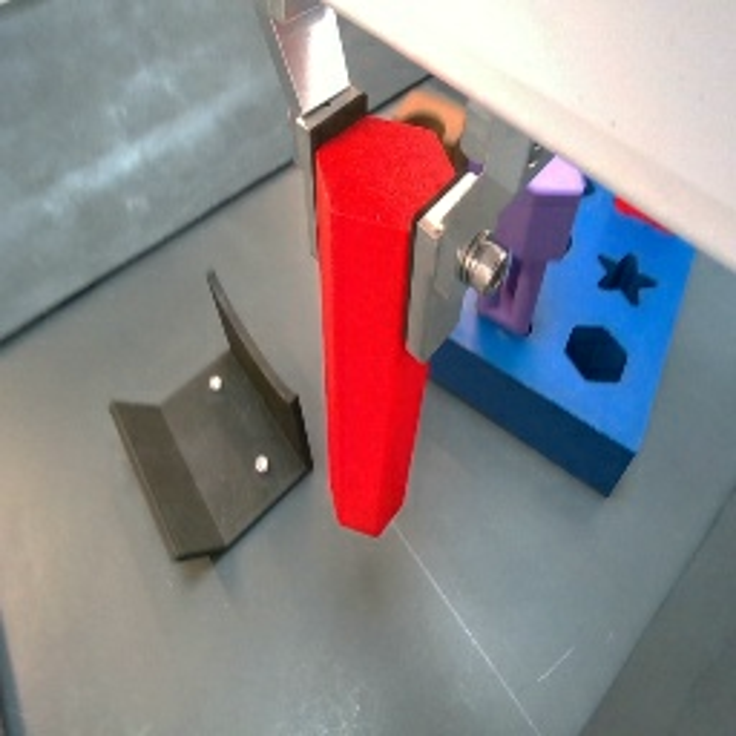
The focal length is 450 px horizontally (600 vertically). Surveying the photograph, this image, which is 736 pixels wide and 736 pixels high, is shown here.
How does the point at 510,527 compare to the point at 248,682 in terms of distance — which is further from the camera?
the point at 510,527

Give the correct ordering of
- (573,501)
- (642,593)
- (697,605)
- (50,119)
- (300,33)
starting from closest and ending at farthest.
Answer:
(300,33) < (697,605) < (642,593) < (573,501) < (50,119)

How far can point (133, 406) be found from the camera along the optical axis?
1.161 ft

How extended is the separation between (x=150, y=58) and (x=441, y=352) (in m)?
0.393

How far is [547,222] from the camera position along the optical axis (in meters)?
0.265

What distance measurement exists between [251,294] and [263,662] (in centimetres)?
25.3

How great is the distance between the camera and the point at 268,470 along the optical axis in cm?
34.3

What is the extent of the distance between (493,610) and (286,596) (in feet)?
0.455

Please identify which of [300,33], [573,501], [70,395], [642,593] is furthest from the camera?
[70,395]

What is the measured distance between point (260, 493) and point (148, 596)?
92mm

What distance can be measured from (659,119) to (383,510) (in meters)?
0.170

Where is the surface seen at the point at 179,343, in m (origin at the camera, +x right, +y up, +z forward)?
(-0.167, 0.017, 0.416)

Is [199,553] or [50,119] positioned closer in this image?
[199,553]

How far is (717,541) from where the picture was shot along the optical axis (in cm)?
29.2

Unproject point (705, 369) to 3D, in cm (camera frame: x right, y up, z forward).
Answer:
(28.9, -0.1, 37.1)

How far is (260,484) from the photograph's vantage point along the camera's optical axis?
338 millimetres

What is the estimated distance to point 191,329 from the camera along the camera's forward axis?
42.4 cm

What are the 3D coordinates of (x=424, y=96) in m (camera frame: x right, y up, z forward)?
(0.044, 0.139, 0.304)

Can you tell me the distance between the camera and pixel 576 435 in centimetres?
30.9

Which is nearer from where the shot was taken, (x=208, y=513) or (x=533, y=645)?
(x=533, y=645)

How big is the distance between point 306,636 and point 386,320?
221mm

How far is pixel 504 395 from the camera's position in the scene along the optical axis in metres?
0.334

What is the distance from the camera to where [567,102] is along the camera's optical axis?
6.7 centimetres
